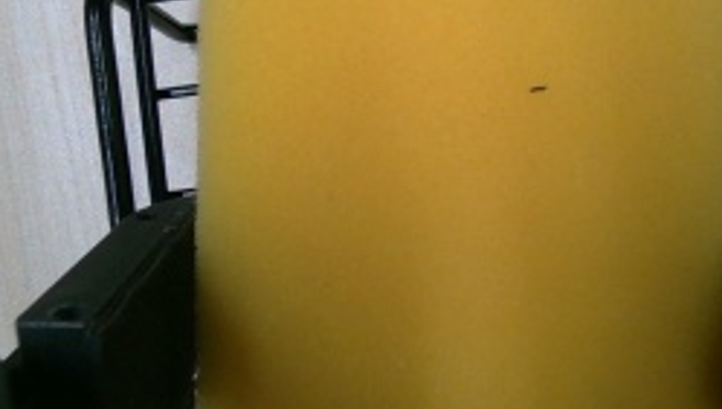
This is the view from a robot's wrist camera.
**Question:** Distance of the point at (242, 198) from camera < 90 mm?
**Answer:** yes

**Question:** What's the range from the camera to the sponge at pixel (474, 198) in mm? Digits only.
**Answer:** 72

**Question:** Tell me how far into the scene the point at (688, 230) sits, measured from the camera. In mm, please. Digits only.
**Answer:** 64

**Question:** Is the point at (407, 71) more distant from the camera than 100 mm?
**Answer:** no

